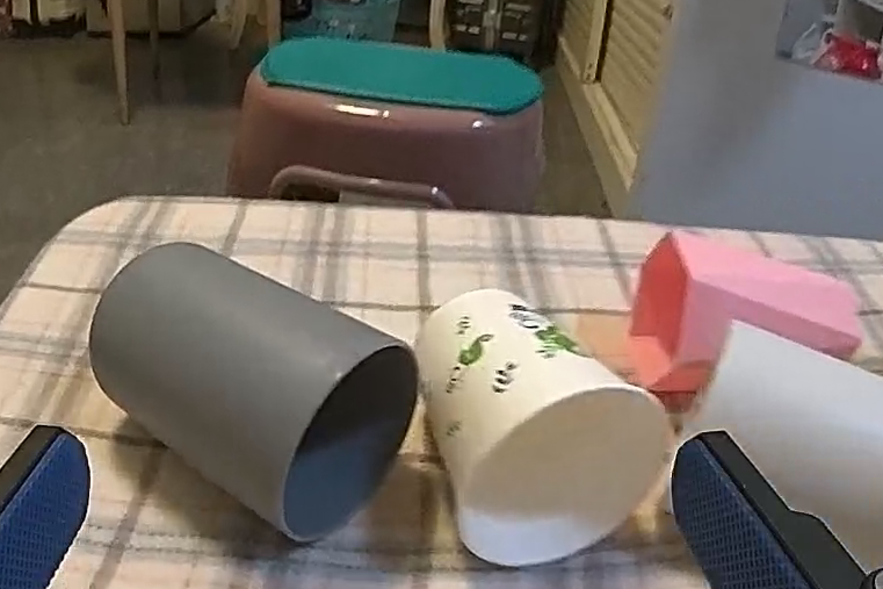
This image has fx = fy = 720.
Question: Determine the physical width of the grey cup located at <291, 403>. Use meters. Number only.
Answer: 0.065

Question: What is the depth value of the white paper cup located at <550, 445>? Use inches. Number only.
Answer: 7.6

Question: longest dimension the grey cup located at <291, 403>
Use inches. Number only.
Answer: 4.6

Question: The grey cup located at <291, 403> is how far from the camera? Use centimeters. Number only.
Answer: 19.1

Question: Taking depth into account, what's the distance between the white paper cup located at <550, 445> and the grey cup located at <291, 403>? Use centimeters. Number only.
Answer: 7.4

